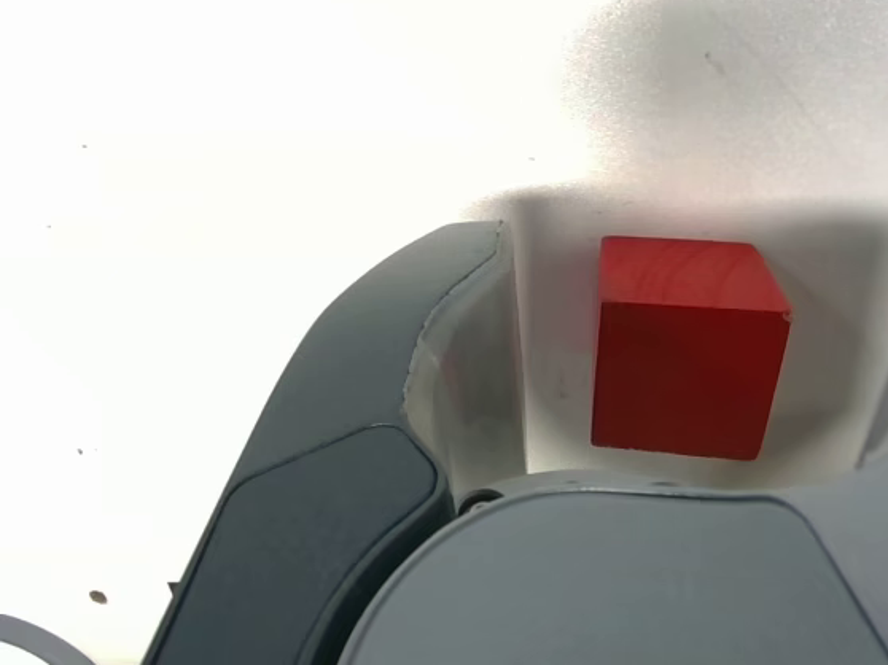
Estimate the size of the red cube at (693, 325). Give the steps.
Physical size ≈ 5.4 cm
Endpoints: (686, 454), (698, 240)
Apparent size = √((698 - 686)² + (454 - 240)²) = 214 px
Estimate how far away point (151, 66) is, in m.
0.168
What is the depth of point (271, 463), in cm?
7.4
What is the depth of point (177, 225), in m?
0.188
